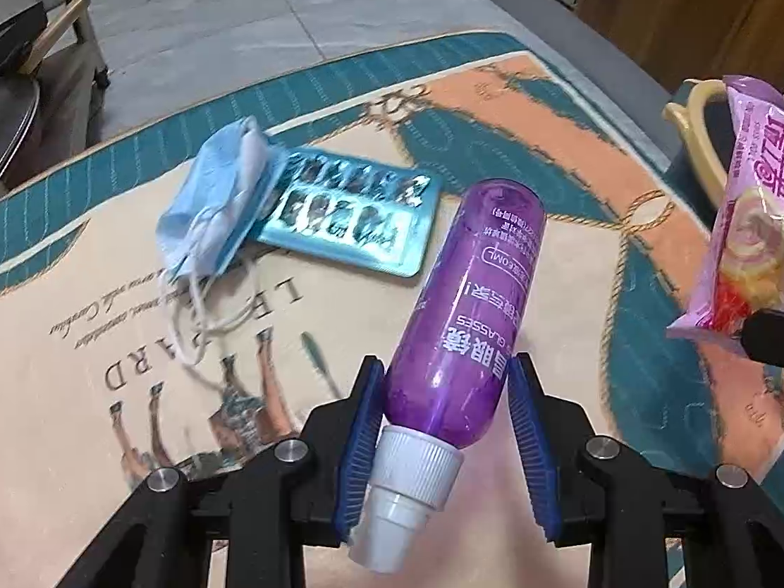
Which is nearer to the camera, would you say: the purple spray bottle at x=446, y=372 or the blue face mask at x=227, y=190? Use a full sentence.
Of the blue face mask at x=227, y=190 and the purple spray bottle at x=446, y=372, the one nearer the lens is the purple spray bottle.
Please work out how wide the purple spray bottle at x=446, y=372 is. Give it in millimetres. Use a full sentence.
The span of the purple spray bottle at x=446, y=372 from edge to edge is 29 mm.
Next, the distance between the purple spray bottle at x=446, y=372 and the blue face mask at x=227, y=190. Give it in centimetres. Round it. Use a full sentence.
From the purple spray bottle at x=446, y=372 to the blue face mask at x=227, y=190 it is 14 cm.
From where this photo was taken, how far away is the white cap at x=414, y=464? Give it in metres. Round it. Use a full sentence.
From where the picture was taken, the white cap at x=414, y=464 is about 0.10 m away.
